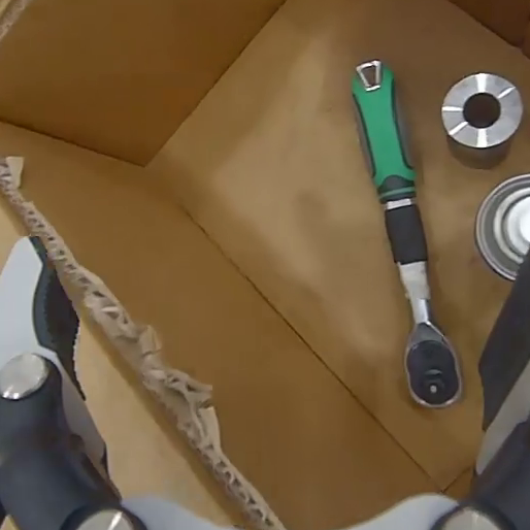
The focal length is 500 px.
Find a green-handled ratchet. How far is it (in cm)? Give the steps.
Position in the image: (431, 358)
Edge pixels: (370, 61), (439, 407)
Size in pixels = sqrt((439 - 370)^2 + (407 - 61)^2) = 353 px
Real size: about 19.5 cm
Depth = focal length * real size / size in pixels = 500 * 19.5 / 353 = 27.6 cm
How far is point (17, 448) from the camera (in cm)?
7.3
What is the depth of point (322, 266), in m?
0.31
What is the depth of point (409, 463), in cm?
27.5
